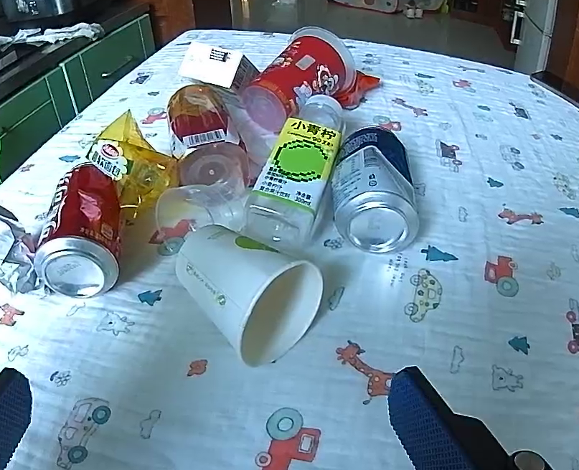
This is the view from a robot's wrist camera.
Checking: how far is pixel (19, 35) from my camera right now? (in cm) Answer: ~95.8 centimeters.
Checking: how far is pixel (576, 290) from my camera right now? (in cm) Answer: ~33.1 centimeters.
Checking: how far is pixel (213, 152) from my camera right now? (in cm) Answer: ~35.9 centimeters.
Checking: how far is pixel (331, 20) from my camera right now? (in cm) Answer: ~338.2 centimeters.
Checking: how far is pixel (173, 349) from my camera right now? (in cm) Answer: ~28.8 centimeters.
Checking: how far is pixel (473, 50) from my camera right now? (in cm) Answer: ~303.9 centimeters.
